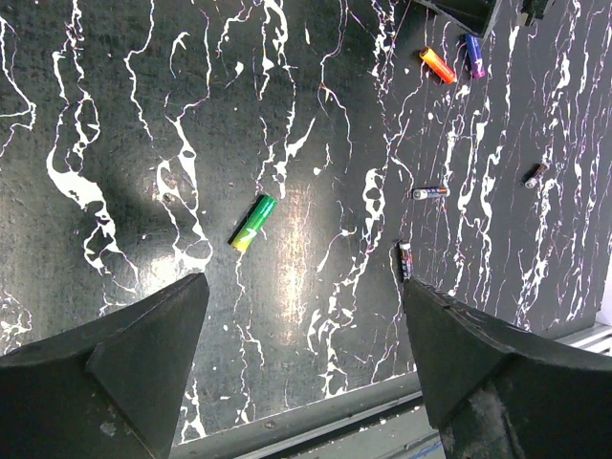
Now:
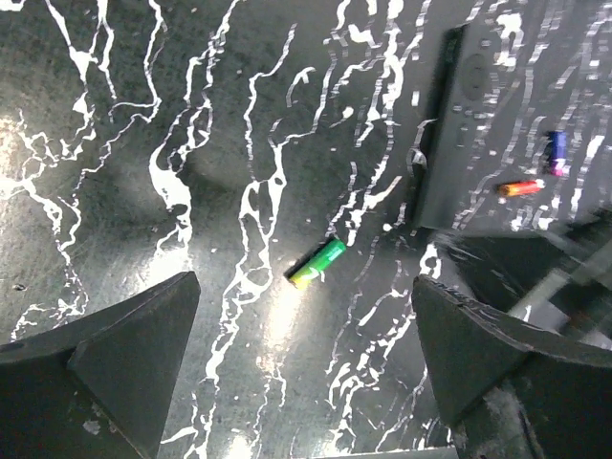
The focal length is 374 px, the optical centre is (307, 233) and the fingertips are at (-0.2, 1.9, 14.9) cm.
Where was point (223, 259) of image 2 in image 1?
[157, 243]
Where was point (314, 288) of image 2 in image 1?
[258, 247]
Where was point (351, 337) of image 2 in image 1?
[312, 284]
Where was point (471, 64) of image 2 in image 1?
out of view
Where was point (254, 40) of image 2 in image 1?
[115, 18]
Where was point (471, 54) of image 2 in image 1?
out of view
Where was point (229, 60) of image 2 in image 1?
[94, 46]
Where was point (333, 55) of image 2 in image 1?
[205, 13]
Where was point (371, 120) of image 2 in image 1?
[266, 70]
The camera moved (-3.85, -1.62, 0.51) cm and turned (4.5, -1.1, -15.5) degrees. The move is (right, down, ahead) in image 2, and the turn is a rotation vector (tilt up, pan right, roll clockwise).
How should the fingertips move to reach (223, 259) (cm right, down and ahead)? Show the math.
Match in image 1: (157, 243)
Lens distortion: small
Corrected for the turn = (157, 243) rotated by (-4.5, 1.1, 15.5) degrees = (164, 233)
Shift in x = 164 - 223 = -59 px
Pixels from centre = 164 - 307 = -143 px
Depth = (focal length × move right - pixels from centre × move ahead) / shift = (374 × (-3.85) - (-143) × 0.51) / (-59) = (-1439.9 - (-72.93)) / (-59) = -1366.97 / (-59) = 23.2 cm
Right of the camera = (x - centre x) × depth / focal length = (223 - 307) × 23.2 / 374 = -5.2 cm
Down from the camera = (y - centre y) × depth / focal length = (259 - 233) × 23.2 / 374 = 1.6 cm
Offset = (right, down, depth) - fingertips = (-5.2, 1.6, 23.2) - (-0.2, 1.9, 14.9) = (-5.0, -0.3, 8.3) cm
Is that point where the fingertips would close? no
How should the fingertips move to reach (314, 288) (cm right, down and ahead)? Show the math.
Match in image 1: (258, 247)
Lens distortion: small
Corrected for the turn = (258, 247) rotated by (-4.5, 1.1, 15.5) degrees = (259, 263)
Shift in x = 259 - 314 = -55 px
Pixels from centre = 259 - 307 = -48 px
Depth = (focal length × move right - pixels from centre × move ahead) / shift = (374 × (-3.85) - (-48) × 0.51) / (-55) = (-1439.9 - (-24.48)) / (-55) = -1415.42 / (-55) = 25.7 cm
Right of the camera = (x - centre x) × depth / focal length = (314 - 307) × 25.7 / 374 = 0.5 cm
Down from the camera = (y - centre y) × depth / focal length = (288 - 233) × 25.7 / 374 = 3.8 cm
Offset = (right, down, depth) - fingertips = (0.5, 3.8, 25.7) - (-0.2, 1.9, 14.9) = (0.7, 1.9, 10.8) cm
Is that point where the fingertips would close? no
